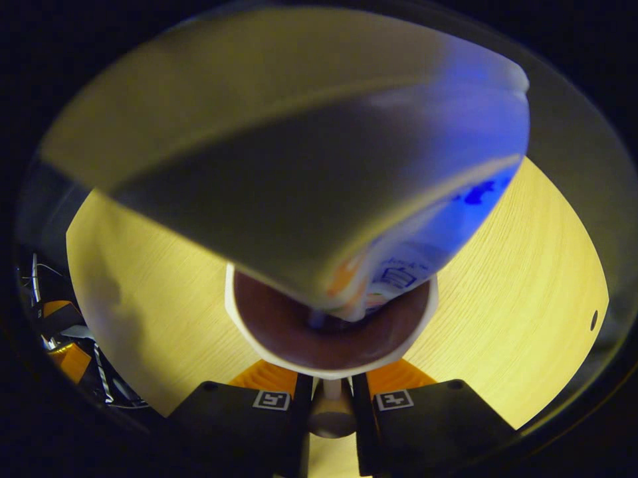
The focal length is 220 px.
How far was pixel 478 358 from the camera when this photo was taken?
0.133 meters

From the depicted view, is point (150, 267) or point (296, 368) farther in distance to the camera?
point (150, 267)

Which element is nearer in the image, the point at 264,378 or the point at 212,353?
the point at 264,378

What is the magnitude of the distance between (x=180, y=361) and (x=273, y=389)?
0.554 ft

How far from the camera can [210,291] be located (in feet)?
0.556

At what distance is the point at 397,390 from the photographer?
0.199 ft

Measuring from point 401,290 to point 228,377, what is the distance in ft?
0.614

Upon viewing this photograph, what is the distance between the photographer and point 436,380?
13.3cm

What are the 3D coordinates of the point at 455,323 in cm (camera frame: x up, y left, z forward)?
(-8.7, -12.3, 15.1)

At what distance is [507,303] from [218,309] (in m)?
0.286

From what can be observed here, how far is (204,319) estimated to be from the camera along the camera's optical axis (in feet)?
0.538

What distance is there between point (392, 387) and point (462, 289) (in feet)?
0.470

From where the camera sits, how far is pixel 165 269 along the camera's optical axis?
0.582 feet

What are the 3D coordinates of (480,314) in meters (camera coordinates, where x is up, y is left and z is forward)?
(-0.081, -0.154, 0.150)

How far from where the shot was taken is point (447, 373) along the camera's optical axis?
0.437 feet

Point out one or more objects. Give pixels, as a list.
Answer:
- tube (302,199)
- handle (331,415)

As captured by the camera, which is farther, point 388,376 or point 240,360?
point 240,360

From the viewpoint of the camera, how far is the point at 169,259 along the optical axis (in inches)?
7.05
